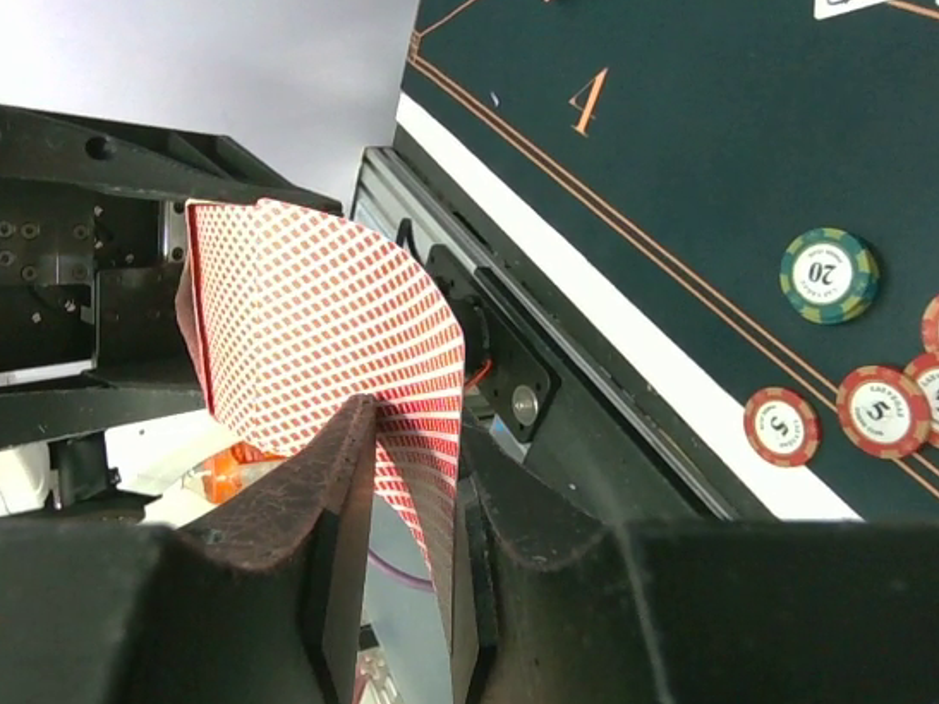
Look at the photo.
- Tell me how wide the red chip at (780, 419) is.
- 0.036 m
- How far is the red chip at (780, 419) from me, looking through this camera?
- 0.331 m
